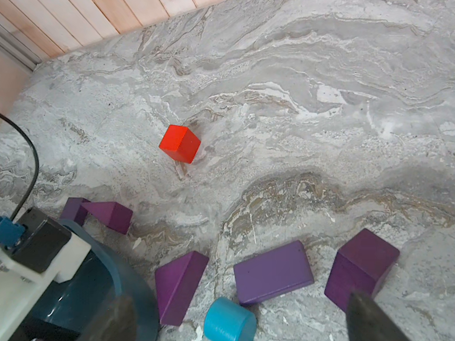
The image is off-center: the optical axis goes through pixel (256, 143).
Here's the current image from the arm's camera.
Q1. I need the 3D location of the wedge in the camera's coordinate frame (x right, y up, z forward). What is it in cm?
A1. (-5.4, -11.4, 25.4)

